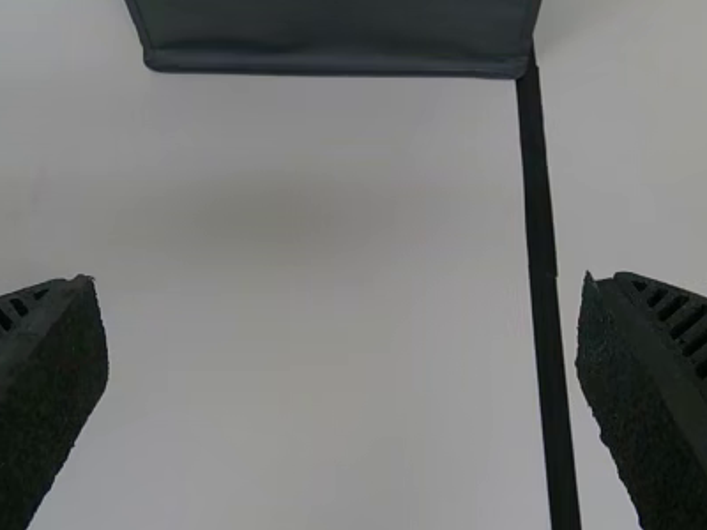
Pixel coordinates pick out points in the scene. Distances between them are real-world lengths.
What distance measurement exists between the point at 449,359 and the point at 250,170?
0.649 feet

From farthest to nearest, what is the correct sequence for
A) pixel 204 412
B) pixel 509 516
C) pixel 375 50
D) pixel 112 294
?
pixel 375 50 > pixel 112 294 > pixel 204 412 > pixel 509 516

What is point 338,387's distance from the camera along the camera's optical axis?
441 millimetres

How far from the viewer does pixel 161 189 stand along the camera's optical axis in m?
0.50

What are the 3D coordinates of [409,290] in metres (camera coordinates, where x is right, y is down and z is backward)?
(0.038, 0.017, -0.465)

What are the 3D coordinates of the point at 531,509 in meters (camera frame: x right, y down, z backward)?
(0.105, 0.144, -0.407)

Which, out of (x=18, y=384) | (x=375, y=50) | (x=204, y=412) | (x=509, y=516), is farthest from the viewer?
(x=375, y=50)

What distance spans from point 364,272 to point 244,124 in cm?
15.1

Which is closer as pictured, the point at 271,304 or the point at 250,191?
the point at 271,304

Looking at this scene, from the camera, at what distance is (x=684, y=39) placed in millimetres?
541

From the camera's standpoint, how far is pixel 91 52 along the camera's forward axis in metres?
0.56

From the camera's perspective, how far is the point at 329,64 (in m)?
0.53

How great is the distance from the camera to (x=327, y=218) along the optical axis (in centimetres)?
48.9

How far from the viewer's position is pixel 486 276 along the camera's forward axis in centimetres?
46.7

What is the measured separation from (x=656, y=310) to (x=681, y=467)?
28 millimetres

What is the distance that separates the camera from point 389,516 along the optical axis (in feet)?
1.34

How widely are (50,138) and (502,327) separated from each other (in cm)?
35.8

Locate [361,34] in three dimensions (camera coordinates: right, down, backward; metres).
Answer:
(0.006, -0.170, -0.509)

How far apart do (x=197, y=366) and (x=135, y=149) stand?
0.18 metres

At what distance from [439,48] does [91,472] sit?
37.6 cm

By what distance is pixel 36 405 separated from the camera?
94 millimetres

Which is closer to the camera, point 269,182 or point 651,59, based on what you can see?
point 269,182

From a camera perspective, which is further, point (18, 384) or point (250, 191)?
point (250, 191)
